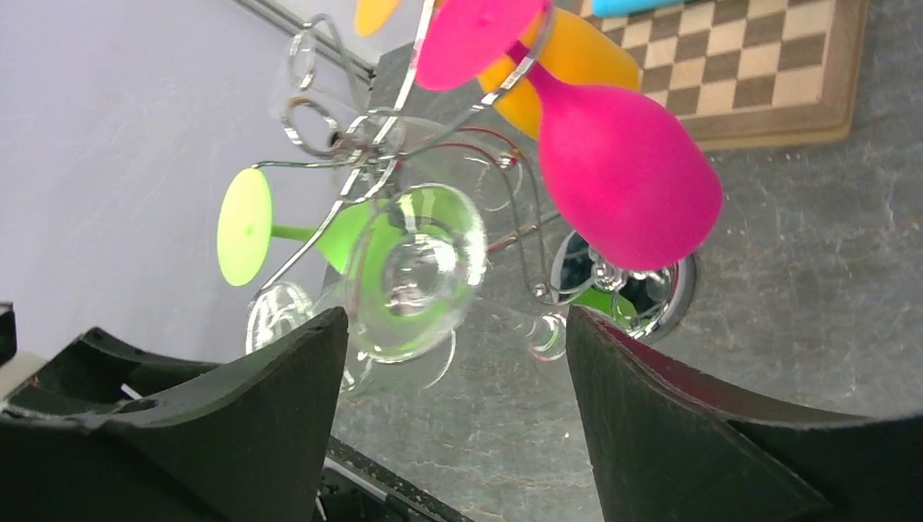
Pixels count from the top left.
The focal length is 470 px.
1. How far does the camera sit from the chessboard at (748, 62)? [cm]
41.9 cm
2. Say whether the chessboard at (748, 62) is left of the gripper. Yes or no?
no
